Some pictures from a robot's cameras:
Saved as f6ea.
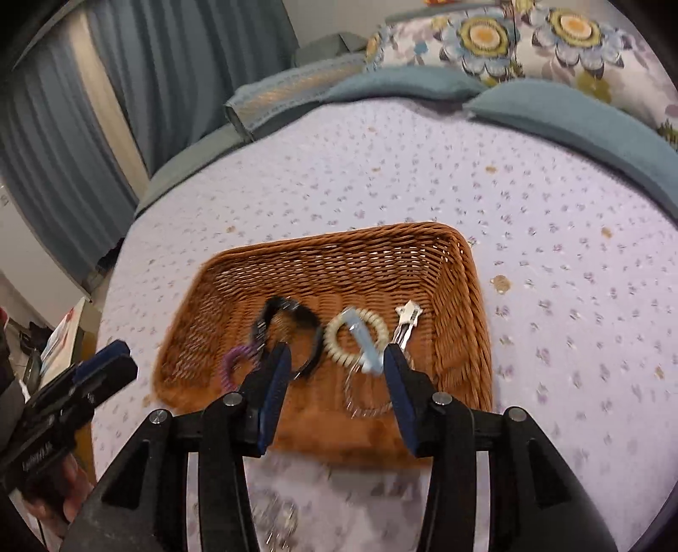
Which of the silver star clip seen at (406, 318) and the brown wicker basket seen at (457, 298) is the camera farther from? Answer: It would be the silver star clip.
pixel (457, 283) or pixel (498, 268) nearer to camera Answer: The nearer one is pixel (457, 283).
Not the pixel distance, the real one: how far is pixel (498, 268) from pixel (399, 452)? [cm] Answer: I get 21.0 cm.
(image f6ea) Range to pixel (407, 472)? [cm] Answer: 15.0 cm.
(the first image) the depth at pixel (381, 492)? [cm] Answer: It's about 14.5 cm away.
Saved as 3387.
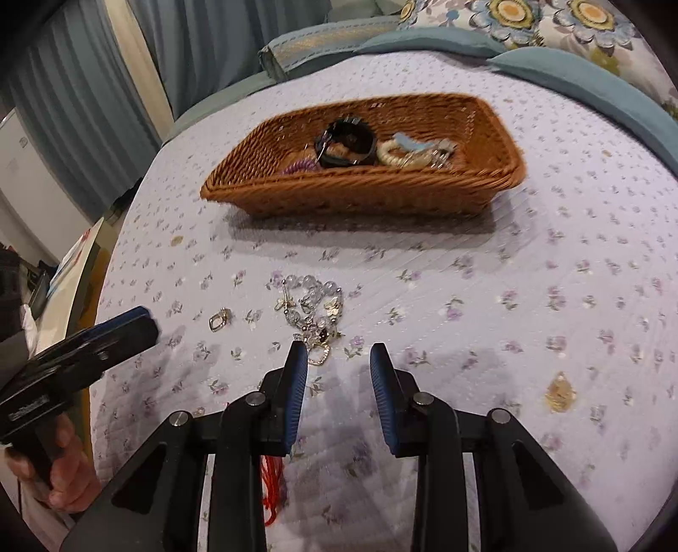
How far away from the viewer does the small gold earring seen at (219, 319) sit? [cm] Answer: About 19.2 cm from the camera.
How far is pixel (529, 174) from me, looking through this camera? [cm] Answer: It's roughly 20.3 cm from the lens.
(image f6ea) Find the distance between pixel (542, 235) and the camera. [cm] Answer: I'd estimate 25.6 cm.
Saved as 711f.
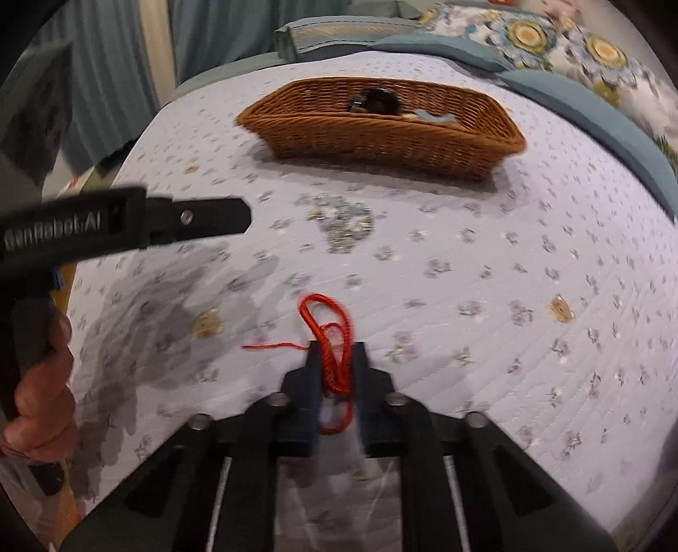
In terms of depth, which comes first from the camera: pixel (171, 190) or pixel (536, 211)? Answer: Pixel (536, 211), by the look of it.
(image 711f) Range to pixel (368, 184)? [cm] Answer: 22.1 cm, roughly.
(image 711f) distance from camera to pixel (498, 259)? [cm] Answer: Roughly 15.8 cm.
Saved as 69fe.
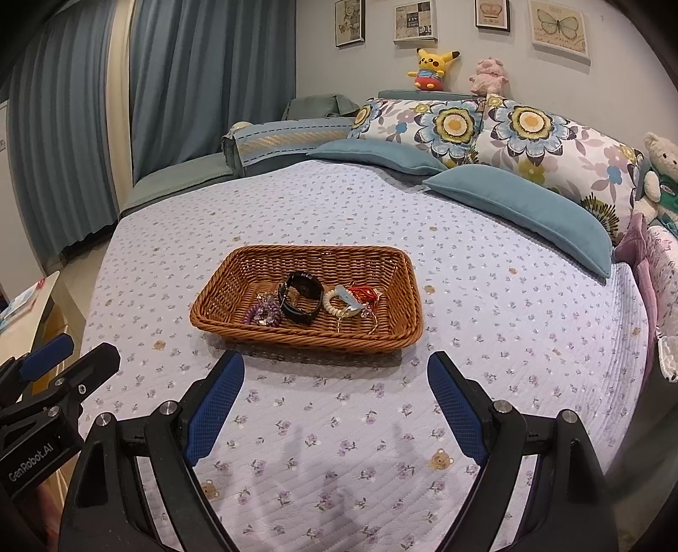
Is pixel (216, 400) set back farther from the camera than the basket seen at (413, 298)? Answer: Nope.
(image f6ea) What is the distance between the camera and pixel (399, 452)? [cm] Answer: Its depth is about 11.8 cm.
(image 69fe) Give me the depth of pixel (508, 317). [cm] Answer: Around 37.2 cm.
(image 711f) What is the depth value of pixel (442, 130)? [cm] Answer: Approximately 16.6 cm.
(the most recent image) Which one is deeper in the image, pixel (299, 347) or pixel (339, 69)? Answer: Looks like pixel (339, 69).
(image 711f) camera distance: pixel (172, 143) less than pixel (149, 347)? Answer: Nope.
